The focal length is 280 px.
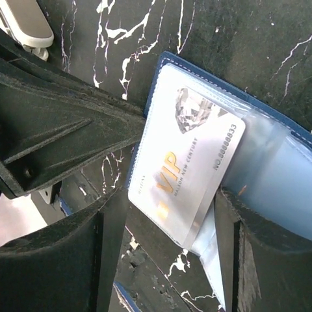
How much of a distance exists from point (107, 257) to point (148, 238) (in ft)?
0.333

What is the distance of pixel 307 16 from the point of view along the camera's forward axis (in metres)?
0.105

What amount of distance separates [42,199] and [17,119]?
224 millimetres

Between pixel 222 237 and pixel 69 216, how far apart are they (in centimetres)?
6.4

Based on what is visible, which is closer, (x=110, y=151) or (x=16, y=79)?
(x=16, y=79)

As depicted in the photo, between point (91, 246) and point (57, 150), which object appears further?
point (57, 150)

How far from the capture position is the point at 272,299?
0.059m

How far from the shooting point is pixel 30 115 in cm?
15.0

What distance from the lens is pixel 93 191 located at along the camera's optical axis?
262 millimetres

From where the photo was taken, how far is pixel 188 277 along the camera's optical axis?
0.619ft

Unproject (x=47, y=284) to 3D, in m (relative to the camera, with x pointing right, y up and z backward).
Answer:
(-0.024, -0.029, -0.066)

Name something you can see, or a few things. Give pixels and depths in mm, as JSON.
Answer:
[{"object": "card", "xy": [187, 156], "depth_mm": 144}, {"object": "pocket", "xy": [297, 188], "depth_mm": 108}]

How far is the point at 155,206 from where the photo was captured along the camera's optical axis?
0.542 feet

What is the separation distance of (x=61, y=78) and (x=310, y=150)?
13.3 cm

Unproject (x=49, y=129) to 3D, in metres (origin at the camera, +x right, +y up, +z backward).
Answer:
(-0.056, 0.014, -0.156)

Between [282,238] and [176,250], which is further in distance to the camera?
[176,250]

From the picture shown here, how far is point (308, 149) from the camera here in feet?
0.352

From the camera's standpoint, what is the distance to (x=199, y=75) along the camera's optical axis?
146 mm
